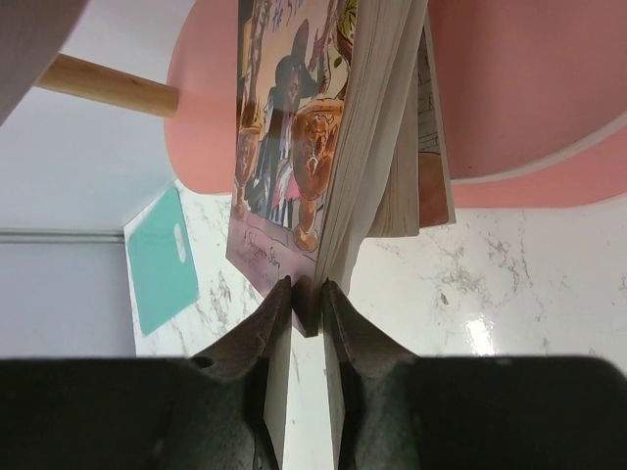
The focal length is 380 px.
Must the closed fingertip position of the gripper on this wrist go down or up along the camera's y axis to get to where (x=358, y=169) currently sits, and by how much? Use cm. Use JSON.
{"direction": "up", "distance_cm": 4.6}

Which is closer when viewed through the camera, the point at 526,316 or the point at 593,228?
the point at 593,228

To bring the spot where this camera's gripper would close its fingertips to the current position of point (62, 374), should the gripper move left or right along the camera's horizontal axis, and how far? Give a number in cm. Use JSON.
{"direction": "left", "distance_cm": 2.0}

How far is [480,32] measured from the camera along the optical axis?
0.161 metres

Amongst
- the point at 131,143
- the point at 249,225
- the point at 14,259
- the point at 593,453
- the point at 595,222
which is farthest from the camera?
the point at 14,259

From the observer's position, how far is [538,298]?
316 millimetres

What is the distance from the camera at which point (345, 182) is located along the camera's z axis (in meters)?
0.147

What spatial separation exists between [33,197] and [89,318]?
0.343 m

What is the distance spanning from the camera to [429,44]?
6.87 inches

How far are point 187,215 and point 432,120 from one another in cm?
65.4

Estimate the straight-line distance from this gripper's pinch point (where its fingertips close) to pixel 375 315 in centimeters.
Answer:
30.1

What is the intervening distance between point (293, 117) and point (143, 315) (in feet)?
2.807

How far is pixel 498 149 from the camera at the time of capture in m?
0.156

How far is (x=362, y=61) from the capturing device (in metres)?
0.138

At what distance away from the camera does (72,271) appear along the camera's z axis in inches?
36.93

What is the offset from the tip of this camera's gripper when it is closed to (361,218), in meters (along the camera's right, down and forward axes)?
(0.022, -0.028, 0.008)

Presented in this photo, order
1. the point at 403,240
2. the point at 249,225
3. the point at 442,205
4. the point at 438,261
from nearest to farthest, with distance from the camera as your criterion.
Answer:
the point at 442,205, the point at 249,225, the point at 438,261, the point at 403,240

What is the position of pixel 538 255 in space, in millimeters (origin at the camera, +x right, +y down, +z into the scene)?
(189, 16, 317)

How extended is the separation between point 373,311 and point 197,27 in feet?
1.098

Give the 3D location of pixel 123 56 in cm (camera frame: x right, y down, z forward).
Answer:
(-22.0, -21.1, 44.5)

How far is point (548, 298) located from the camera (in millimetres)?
312

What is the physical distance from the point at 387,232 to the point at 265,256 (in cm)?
6.3

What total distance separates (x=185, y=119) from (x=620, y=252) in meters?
0.369

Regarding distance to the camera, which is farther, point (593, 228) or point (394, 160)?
point (593, 228)

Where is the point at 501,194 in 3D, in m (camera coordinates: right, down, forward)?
(0.157, -0.034, 0.315)

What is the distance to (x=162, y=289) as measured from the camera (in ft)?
2.720
